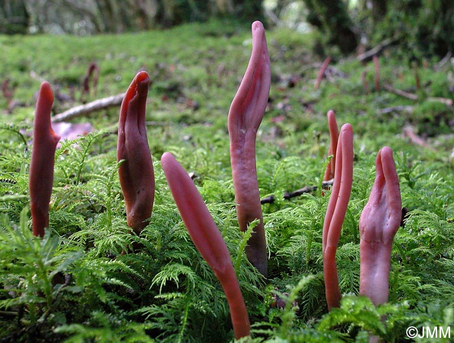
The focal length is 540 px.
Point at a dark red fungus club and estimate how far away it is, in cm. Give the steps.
Pixel: (246, 144)
Edge pixels: (250, 260), (255, 21)
Size in the image = √((255 - 250)² + (260 - 21)²) = 239 px
Real size ≈ 6.8 cm
Depth = focal length · real size / size in the image = 540 · 6.8 / 239 = 15.4 cm
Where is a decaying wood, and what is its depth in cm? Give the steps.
Pixel: (297, 192)
Edge pixels: (260, 202), (333, 180)
Size in the image = √((333 - 260)² + (202 - 180)²) = 76 px
Real size ≈ 3.0 cm
Depth = focal length · real size / size in the image = 540 · 3.0 / 76 = 21.3 cm
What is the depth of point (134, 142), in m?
0.151
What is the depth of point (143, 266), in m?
0.152
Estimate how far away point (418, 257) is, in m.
0.167
